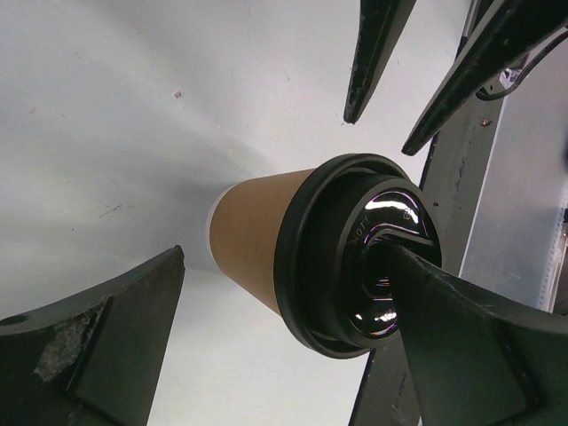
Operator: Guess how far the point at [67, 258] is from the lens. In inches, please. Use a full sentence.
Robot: From the look of it, the point at [67, 258] is 6.4 inches from the camera.
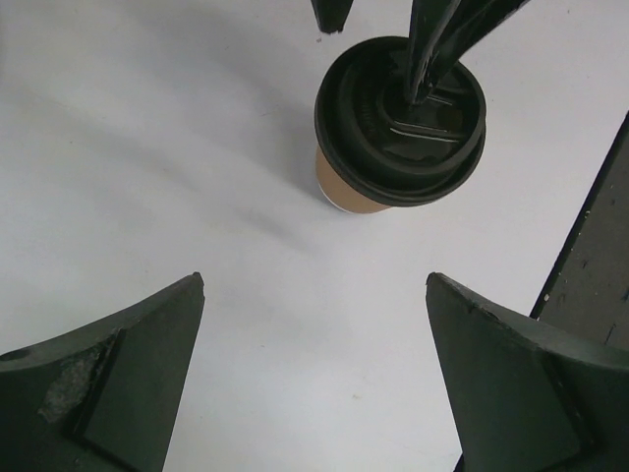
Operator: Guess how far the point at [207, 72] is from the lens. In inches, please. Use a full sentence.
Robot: From the look of it, the point at [207, 72] is 10.8 inches from the camera.
